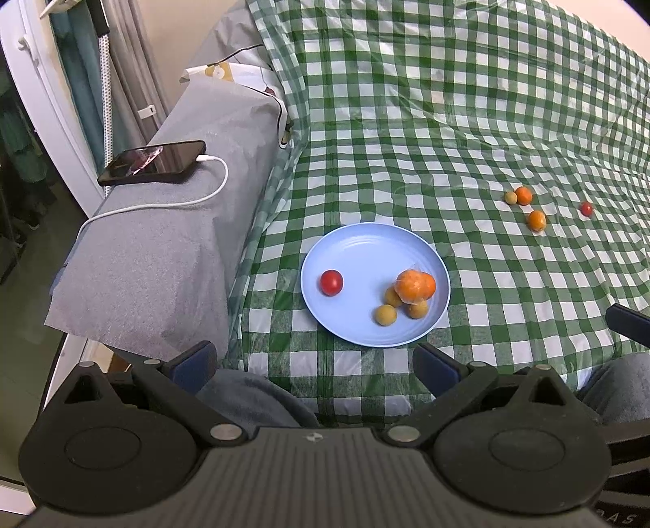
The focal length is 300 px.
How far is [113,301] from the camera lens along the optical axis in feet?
0.769

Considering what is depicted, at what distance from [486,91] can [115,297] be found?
83.2 centimetres

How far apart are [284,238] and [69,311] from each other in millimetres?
318

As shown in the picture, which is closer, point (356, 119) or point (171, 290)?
point (171, 290)

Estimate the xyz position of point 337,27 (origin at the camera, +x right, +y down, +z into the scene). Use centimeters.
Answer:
(4.7, -53.8, 50.8)

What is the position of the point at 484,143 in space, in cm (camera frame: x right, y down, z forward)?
(38.6, -29.3, 57.4)

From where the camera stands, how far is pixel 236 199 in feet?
1.275

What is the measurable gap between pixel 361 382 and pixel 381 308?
0.306 feet

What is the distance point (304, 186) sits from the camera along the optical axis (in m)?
0.542

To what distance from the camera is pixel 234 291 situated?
389 mm

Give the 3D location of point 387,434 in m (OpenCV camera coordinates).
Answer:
(0.016, 0.037, 0.059)

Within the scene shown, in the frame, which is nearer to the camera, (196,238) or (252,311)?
(196,238)

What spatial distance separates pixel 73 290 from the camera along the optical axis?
228mm

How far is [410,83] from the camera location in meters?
0.578

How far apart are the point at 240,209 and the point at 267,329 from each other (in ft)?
0.552

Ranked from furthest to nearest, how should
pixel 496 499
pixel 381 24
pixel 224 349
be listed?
pixel 381 24
pixel 224 349
pixel 496 499

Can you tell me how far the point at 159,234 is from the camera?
28.5 cm

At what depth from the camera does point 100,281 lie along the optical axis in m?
0.240

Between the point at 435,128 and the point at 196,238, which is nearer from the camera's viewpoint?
the point at 196,238

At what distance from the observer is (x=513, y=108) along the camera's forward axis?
571mm

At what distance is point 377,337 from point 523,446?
31.3 centimetres

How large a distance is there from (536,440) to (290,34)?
754 millimetres

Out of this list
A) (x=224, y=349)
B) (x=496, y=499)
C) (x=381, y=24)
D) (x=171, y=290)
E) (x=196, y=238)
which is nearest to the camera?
(x=496, y=499)
